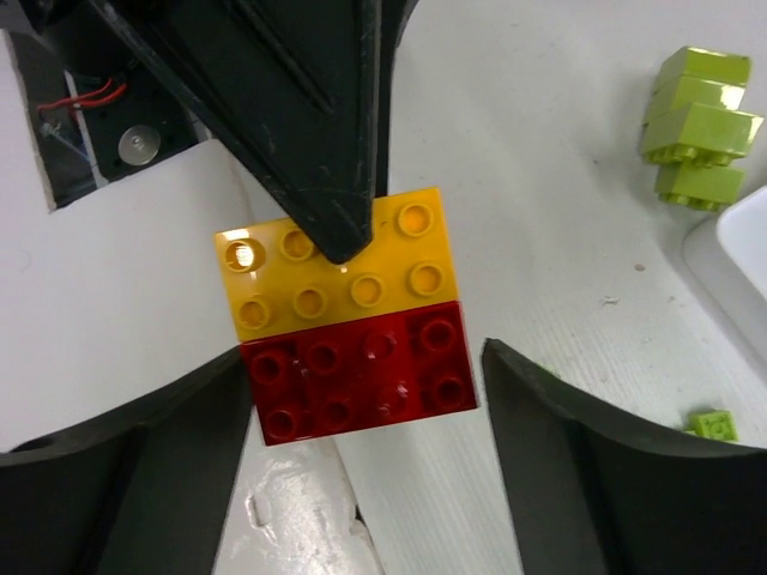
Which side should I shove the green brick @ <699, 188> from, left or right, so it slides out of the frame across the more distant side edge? right
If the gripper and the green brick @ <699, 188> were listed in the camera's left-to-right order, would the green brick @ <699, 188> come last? yes
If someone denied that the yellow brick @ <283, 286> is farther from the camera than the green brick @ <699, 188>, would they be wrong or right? right
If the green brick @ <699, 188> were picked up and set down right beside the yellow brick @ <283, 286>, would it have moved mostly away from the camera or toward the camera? toward the camera
